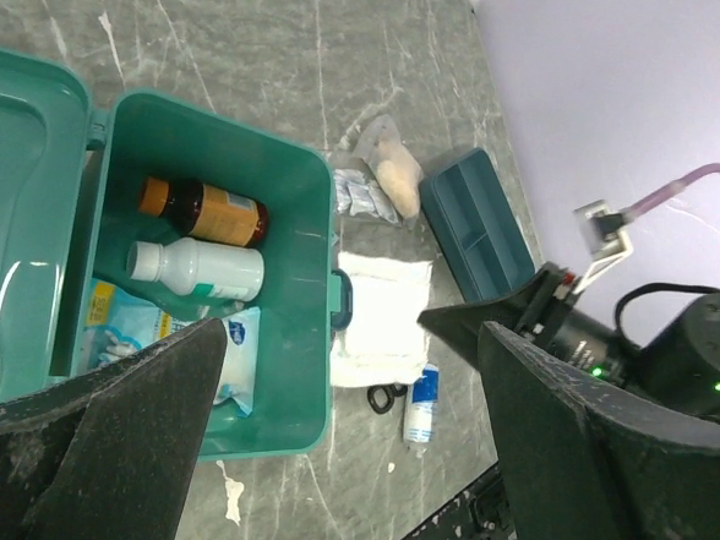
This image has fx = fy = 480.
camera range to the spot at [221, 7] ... 48.4 centimeters
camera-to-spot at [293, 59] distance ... 53.1 centimeters
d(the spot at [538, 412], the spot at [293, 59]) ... 51.9 centimeters
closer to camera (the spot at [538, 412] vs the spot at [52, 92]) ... The spot at [538, 412]
